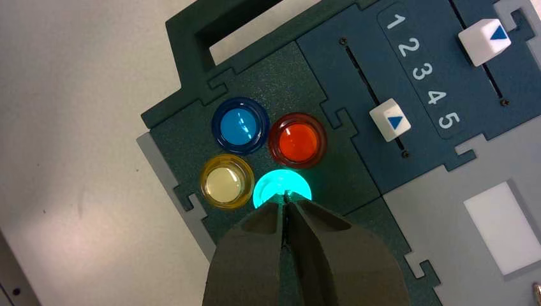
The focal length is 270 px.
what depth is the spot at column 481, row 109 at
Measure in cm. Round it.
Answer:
14 centimeters.
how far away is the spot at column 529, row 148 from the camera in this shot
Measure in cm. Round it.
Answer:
14 centimeters.
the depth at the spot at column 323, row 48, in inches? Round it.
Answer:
6 inches.
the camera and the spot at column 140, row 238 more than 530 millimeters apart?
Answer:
No.
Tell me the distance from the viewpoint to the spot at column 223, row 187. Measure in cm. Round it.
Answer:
15 centimeters.
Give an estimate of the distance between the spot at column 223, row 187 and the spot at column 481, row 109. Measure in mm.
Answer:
145 millimeters.
